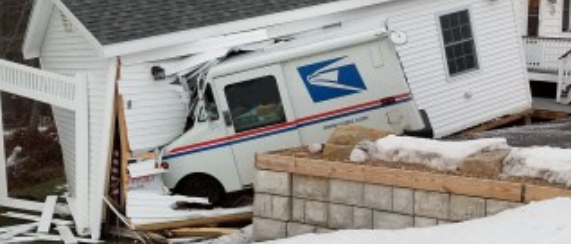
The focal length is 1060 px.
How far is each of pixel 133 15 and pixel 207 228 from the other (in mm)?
4197

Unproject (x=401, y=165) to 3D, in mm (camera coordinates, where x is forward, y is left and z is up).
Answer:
(10095, -1104, -420)

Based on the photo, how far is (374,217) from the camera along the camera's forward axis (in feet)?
33.0

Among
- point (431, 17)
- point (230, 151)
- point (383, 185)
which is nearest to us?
point (383, 185)

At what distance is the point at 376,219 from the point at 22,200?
9404mm

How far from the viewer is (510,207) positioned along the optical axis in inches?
345

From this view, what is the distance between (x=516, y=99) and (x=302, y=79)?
222 inches

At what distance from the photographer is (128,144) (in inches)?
606

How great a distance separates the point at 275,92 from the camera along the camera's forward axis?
15.0 meters

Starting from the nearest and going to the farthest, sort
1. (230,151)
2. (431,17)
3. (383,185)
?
(383,185) < (230,151) < (431,17)

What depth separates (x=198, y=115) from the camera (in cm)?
1526

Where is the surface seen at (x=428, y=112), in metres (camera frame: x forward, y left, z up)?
(17.72, -2.39, 0.17)

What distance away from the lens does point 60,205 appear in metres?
17.3

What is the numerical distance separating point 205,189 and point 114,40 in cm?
259

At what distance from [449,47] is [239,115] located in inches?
192

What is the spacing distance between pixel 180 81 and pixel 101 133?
145cm

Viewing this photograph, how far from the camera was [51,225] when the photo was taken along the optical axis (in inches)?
627

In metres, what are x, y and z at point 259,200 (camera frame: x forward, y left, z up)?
(11.21, 0.27, -0.82)

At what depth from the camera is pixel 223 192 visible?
1509 centimetres

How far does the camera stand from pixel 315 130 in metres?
15.0

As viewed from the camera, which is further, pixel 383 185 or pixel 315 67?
pixel 315 67

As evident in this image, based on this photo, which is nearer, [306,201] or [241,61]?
[306,201]
